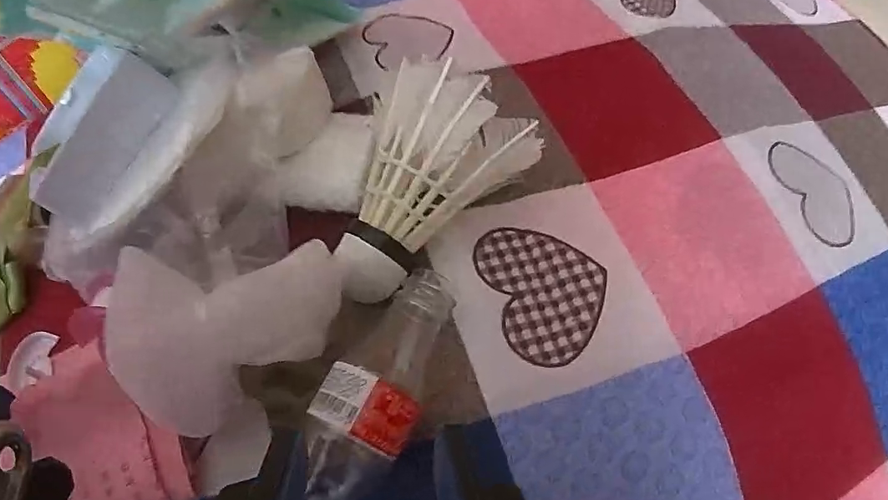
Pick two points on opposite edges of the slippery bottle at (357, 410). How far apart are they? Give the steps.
Real size ≈ 3.0 cm
Edges: (320, 388), (406, 438)
Apparent size = √((406 − 320)² + (438 − 388)²) = 99 px
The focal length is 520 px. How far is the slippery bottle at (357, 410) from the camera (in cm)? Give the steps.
Distance from the camera = focal length × real size / apparent size = 520 × 3.0 / 99 = 15.8 cm
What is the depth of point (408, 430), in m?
0.15
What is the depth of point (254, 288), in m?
0.15
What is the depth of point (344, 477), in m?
0.15
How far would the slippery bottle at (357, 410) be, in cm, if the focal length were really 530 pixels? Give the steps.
Distance from the camera = focal length × real size / apparent size = 530 × 3.0 / 99 = 16.1 cm
